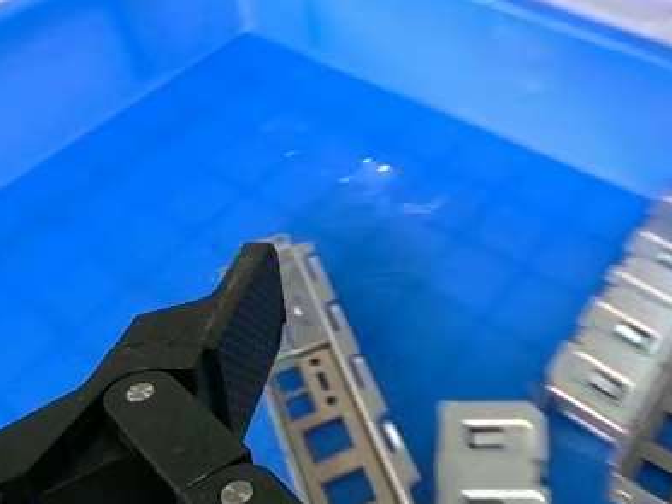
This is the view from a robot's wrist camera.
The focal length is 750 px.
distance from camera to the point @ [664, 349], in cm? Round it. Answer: 27 cm.
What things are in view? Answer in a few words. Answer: Black gripper finger, metal parts, blue bin
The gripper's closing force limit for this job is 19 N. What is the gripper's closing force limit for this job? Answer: The gripper's closing force limit is 19 N.
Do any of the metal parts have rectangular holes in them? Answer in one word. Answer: Yes
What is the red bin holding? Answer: The bin is blue, not red, and it holds silvery metal parts.
